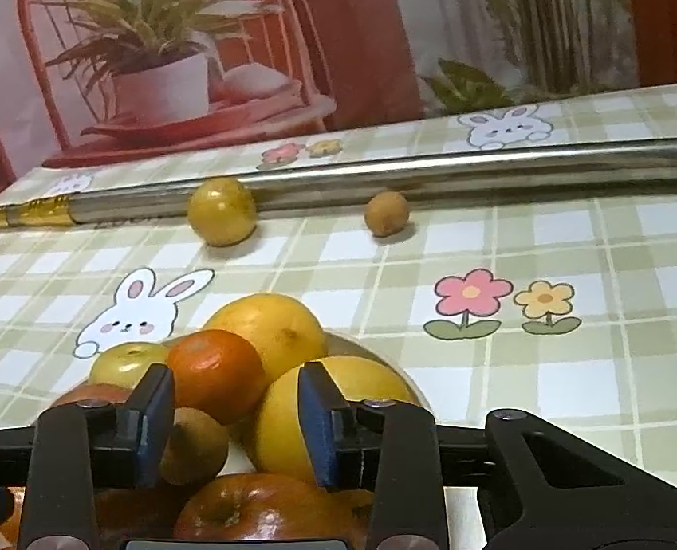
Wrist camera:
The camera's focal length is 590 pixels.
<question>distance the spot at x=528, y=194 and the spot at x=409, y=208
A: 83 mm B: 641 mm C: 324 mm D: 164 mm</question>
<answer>A: 83 mm</answer>
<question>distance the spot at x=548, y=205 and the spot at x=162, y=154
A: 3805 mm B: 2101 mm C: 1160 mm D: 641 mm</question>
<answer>D: 641 mm</answer>
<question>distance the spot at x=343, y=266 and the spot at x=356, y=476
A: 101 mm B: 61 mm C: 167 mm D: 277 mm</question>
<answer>D: 277 mm</answer>
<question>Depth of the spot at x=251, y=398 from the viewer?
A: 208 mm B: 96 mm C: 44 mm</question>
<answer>A: 208 mm</answer>
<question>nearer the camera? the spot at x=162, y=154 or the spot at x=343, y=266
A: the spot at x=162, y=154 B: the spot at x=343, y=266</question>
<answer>B: the spot at x=343, y=266</answer>
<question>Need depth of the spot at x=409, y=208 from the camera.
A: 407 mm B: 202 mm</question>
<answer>A: 407 mm</answer>
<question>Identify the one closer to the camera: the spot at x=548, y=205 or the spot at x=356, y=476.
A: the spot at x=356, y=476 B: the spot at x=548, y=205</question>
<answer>A: the spot at x=356, y=476</answer>
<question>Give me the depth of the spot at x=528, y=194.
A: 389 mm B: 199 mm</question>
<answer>A: 389 mm</answer>
